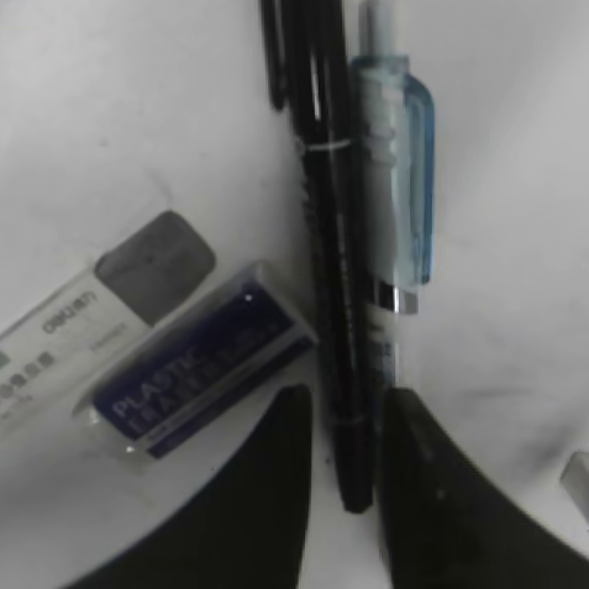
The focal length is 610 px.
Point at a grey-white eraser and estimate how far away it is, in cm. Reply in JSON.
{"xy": [50, 348], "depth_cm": 11.7}
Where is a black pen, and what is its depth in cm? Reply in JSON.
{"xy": [330, 243], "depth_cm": 11.5}
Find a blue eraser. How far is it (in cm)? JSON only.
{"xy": [198, 373], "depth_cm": 12.3}
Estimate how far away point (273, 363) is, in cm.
12.8
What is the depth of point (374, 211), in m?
0.12
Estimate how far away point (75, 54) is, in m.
0.11
